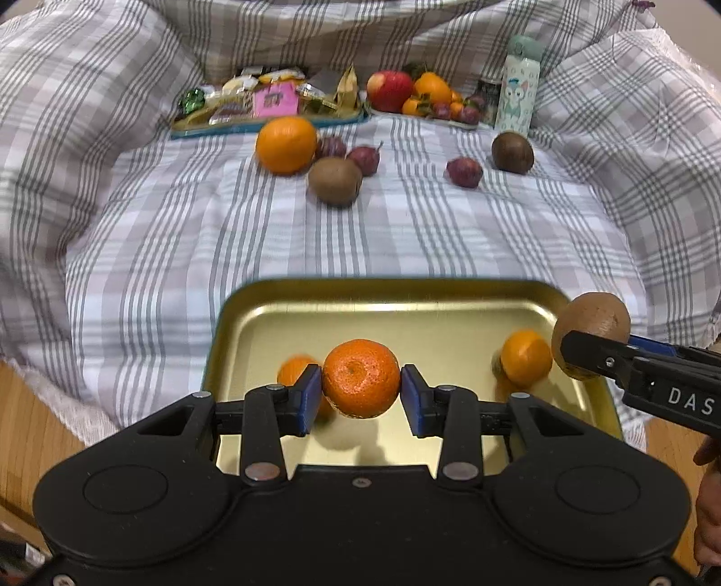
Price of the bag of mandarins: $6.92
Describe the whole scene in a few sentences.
A black gripper with blue-tinted fingertips is holding an orange fruit over a gold tray that has other orange fruits on it, while a second black gripper at the right holds a round brown fruit. Behind the tray, loose fruit lies on a grey-and-white checked cloth. At the back there are wrapped snacks, a group of mixed fruit and a pale green and white bottle.
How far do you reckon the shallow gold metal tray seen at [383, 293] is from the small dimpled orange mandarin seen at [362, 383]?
15.5 centimetres
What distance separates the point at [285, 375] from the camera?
20.9 centimetres
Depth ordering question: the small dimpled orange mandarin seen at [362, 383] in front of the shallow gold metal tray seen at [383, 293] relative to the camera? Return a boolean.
true
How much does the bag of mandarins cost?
It costs $6.92.
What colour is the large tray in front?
The large tray is gold.
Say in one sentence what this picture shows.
A black gripper holds an orange citrus fruit above a gold tray on a checked cloth, with more fruit and some snacks set out behind it.
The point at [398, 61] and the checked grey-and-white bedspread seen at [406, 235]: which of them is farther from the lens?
the point at [398, 61]
